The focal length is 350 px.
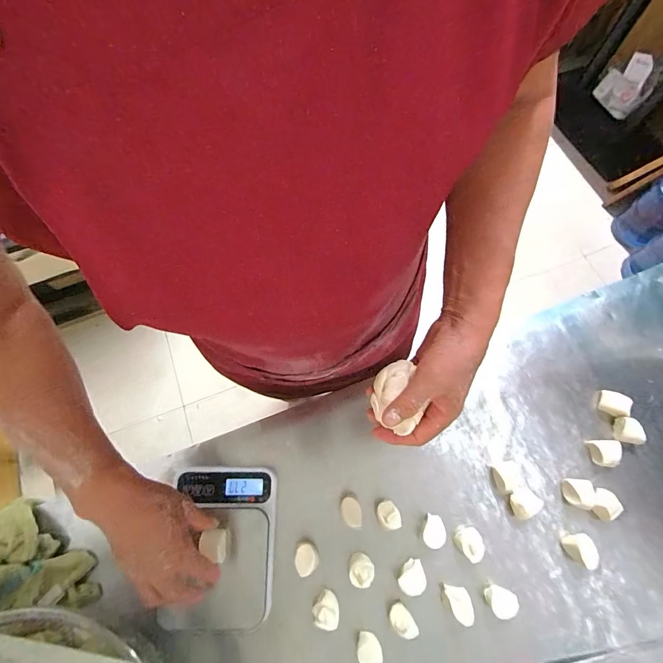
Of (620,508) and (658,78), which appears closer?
(620,508)

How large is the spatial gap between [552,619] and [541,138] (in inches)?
23.06

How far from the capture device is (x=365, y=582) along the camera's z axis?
0.470 m

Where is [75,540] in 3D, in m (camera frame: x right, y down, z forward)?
(-0.366, 0.299, 0.506)

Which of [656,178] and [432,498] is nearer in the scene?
[432,498]

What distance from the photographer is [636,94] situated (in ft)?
5.284

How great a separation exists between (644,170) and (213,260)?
2020mm

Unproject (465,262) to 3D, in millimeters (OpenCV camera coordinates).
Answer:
(134, -69, 355)

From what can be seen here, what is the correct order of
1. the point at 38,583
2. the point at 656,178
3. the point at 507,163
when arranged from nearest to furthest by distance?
the point at 507,163 < the point at 38,583 < the point at 656,178

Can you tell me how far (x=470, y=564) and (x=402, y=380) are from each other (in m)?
0.340

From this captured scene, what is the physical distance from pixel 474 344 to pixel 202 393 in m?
1.215

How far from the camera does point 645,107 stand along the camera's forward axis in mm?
1603

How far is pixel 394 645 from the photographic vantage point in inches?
18.35

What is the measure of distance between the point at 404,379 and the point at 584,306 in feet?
1.589

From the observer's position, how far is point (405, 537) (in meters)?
0.519

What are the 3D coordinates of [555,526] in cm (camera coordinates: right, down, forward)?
(32.3, 28.1, 51.1)

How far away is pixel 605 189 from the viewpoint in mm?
1649

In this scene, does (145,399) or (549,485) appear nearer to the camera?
(549,485)

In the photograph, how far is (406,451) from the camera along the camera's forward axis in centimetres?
55.9

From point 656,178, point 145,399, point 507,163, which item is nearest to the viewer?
point 507,163

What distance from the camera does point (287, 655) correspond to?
45.8 cm

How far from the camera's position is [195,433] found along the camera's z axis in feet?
4.176

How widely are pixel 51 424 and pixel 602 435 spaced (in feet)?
2.381
